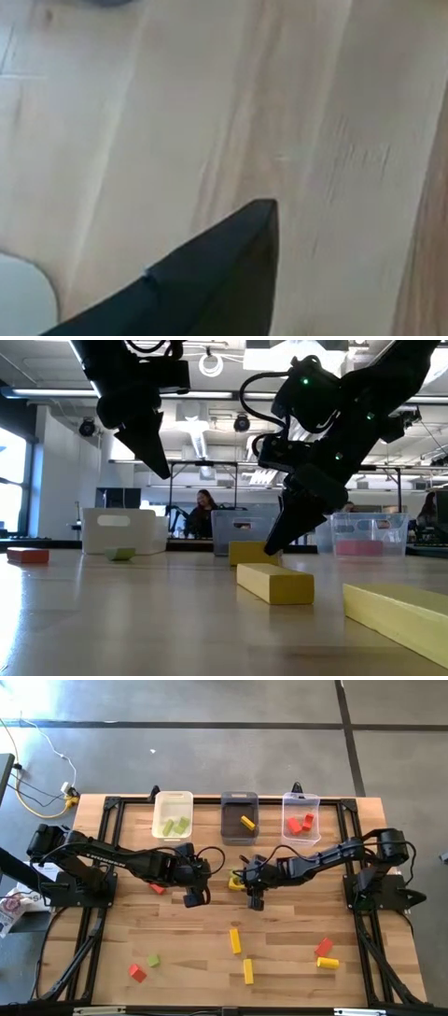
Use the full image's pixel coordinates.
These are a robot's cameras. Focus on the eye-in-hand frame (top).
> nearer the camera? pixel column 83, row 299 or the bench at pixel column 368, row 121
bench at pixel column 368, row 121
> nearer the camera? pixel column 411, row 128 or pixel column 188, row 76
pixel column 411, row 128
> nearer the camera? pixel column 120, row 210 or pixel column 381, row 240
pixel column 381, row 240
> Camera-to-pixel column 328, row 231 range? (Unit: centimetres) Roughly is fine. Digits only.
23
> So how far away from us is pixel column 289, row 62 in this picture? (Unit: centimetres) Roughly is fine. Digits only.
24
